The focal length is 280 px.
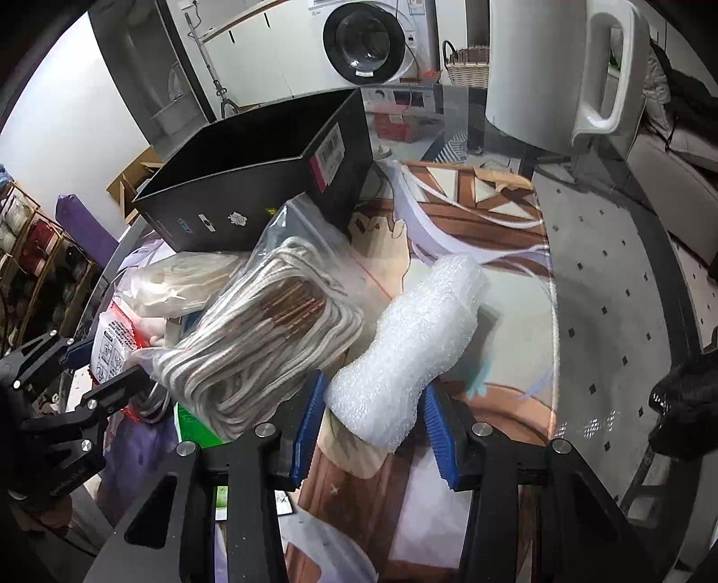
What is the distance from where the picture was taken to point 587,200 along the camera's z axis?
0.748 m

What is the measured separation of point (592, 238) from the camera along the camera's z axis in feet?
2.184

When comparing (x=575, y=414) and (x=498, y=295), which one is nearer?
(x=498, y=295)

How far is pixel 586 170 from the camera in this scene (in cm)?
83.2

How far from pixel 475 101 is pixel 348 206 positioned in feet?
1.050

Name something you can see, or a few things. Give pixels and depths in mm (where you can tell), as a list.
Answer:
- glass table (628, 278)
- white bubble-wrap roll (411, 354): 107 mm
- printed mat (493, 215): 175 mm

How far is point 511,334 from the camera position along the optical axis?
0.135 metres

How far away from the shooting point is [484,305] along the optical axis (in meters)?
0.145

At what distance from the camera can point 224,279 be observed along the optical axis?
12.7 centimetres

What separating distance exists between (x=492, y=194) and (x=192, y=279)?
8.20 inches

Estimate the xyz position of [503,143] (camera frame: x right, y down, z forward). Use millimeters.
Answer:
(142, -180, 232)

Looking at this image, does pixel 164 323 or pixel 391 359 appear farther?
pixel 164 323

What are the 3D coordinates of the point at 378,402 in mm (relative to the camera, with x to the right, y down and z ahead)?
(3, 35, 101)

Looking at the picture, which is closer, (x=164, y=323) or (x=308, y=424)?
(x=308, y=424)

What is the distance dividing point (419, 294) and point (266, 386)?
0.259ft

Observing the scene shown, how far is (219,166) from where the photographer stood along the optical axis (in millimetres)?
234

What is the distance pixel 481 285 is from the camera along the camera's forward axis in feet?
0.407

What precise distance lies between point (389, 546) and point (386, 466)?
4.4cm
